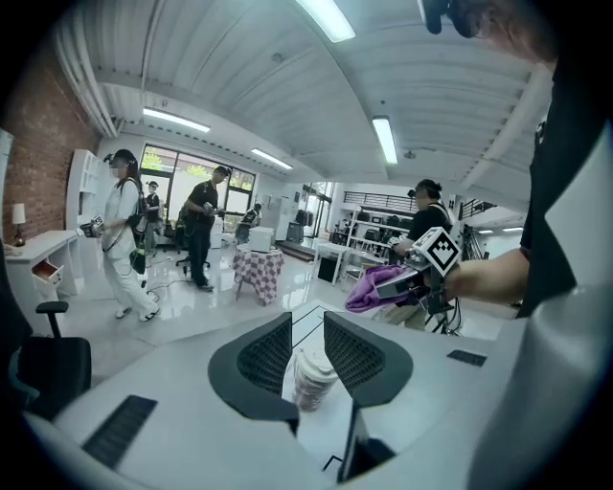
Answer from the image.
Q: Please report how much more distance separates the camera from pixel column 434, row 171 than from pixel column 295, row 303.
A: 1.7 feet, approximately.
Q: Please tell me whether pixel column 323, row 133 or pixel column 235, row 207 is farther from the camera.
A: Pixel column 235, row 207 is more distant.
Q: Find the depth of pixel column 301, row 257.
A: Maybe 15.7 feet.
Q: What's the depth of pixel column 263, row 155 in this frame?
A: 10.2 feet or so.
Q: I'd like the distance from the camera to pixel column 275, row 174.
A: Close to 17.0 feet.
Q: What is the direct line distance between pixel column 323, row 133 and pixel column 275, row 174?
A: The distance is about 10.3 feet.
